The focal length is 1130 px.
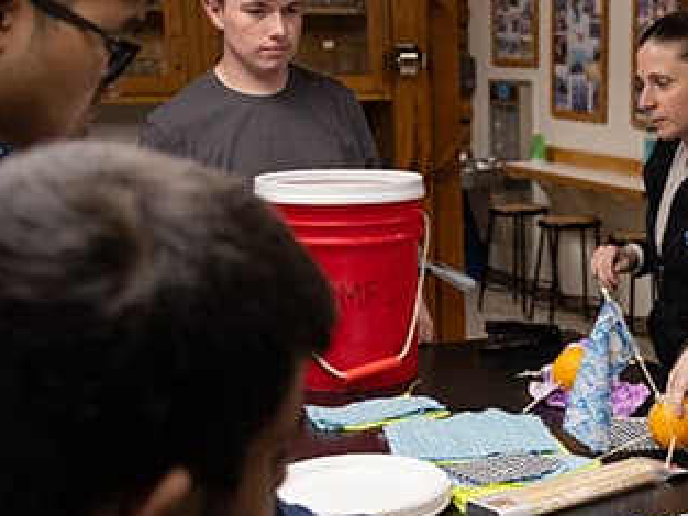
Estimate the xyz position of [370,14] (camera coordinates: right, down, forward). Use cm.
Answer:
(10, -89, 417)

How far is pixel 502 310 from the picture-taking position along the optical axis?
22.2ft

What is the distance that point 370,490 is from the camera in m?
1.58

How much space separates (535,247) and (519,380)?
4851 mm

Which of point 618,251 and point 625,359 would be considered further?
point 618,251

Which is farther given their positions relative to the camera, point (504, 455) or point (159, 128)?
point (159, 128)

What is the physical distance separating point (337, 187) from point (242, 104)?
817 mm

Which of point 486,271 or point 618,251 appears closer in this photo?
point 618,251

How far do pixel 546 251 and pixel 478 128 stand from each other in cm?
117

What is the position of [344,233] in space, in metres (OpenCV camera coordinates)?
(0.00, -0.04, 2.03)

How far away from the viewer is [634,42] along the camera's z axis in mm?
5940

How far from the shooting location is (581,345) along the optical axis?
211 cm

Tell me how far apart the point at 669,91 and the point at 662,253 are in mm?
388

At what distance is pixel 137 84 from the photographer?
156 inches

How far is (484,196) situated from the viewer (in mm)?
7399

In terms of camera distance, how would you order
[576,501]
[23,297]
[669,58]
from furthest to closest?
1. [669,58]
2. [576,501]
3. [23,297]

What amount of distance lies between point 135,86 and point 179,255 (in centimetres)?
347

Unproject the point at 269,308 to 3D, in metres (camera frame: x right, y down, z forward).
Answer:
(-0.04, 0.03, 0.63)

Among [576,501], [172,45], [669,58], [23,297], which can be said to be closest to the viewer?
[23,297]

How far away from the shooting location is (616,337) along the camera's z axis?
181cm

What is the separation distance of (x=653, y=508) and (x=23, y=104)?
3.32ft

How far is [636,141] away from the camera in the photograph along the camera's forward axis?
6.03m

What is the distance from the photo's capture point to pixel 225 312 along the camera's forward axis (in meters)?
0.61
